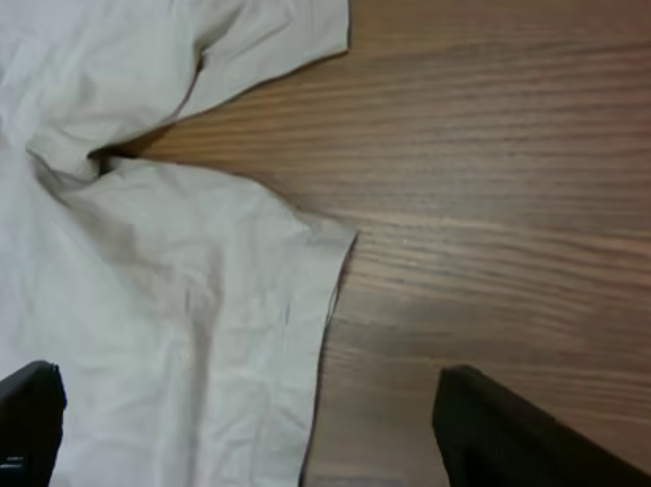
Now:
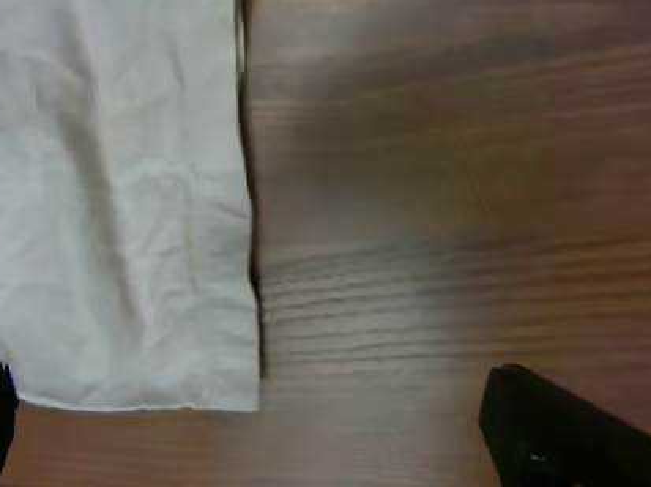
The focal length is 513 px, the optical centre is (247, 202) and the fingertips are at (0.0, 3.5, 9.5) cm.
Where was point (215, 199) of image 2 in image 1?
[286, 408]
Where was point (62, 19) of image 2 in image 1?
[215, 257]
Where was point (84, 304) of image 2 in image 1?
[159, 470]
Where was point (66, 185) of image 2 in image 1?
[181, 369]
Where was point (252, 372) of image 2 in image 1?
out of view
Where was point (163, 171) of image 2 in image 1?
[253, 377]
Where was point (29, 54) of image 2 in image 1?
[187, 273]
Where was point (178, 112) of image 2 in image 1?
[278, 339]
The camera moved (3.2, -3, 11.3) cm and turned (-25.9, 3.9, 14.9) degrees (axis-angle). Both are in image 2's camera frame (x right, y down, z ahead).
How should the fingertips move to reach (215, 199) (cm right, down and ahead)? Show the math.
In image 1: (286, 408)
Lens distortion: small
Corrected for the turn = (286, 408) rotated by (25.9, -3.9, -14.9) degrees = (268, 157)
Shift in x = 268 − 215 = 53 px
Pixels from centre = 268 − 247 = 21 px
Depth = (focal length × move right − pixels from centre × move ahead) ÷ shift = (513 × 3.2 − 21 × 11.3) ÷ 53 = (1641.6 − 237.3) ÷ 53 = 1404.3 ÷ 53 = 26.5 cm
Right of the camera = (x − centre x) × depth ÷ focal length = (215 − 247) × 26.5 ÷ 513 = -1.7 cm
Down from the camera = (y − centre y) × depth ÷ focal length = (199 − 202) × 26.5 ÷ 513 = -0.2 cm
Offset = (right, down, depth) − fingertips = (-1.7, -0.2, 26.5) − (0.0, 3.5, 9.5) = (-1.7, -3.7, 17.0) cm
Between the fingers? no
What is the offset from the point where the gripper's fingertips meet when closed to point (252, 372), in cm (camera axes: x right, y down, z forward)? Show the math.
In image 1: out of view, so can't triangulate
Depth ≈ 29.5 cm
Right of the camera = (x − centre x) × depth ÷ focal length = (252 − 247) × 29.5 ÷ 513 = 0.3 cm
Down from the camera = (y − centre y) × depth ÷ focal length = (372 − 202) × 29.5 ÷ 513 = 9.8 cm
Offset = (right, down, depth) − fingertips = (0.3, 9.8, 29.5) − (0.0, 3.5, 9.5) = (0.3, 6.3, 20.0) cm
Between the fingers? no
